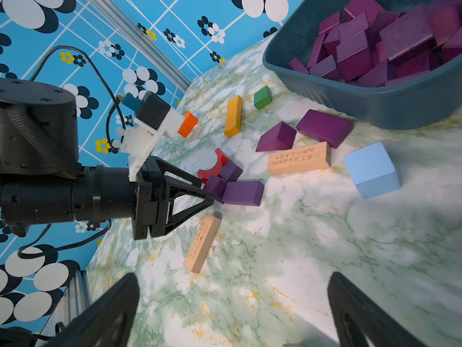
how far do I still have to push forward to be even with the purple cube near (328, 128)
0.157 meters.
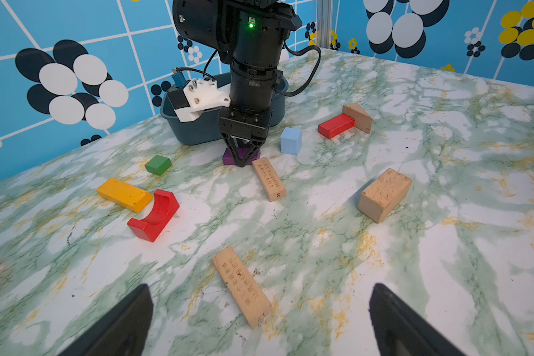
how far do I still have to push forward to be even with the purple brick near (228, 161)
0.278 meters.
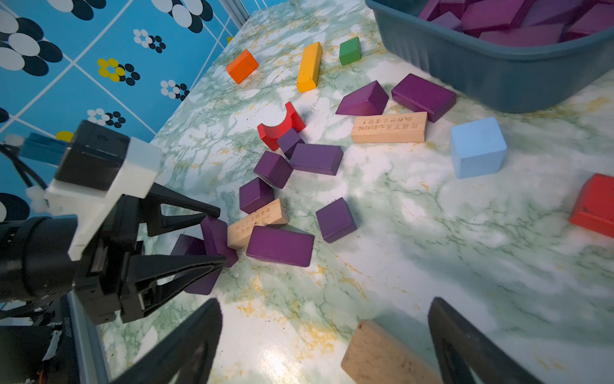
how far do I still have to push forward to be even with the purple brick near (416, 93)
0.182 meters.
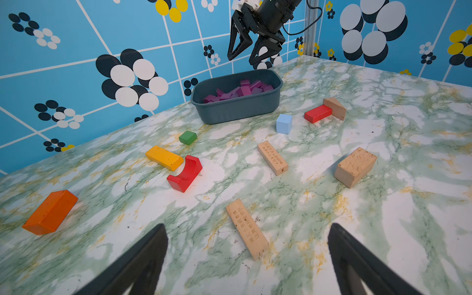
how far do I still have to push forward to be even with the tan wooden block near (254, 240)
0.071 meters.
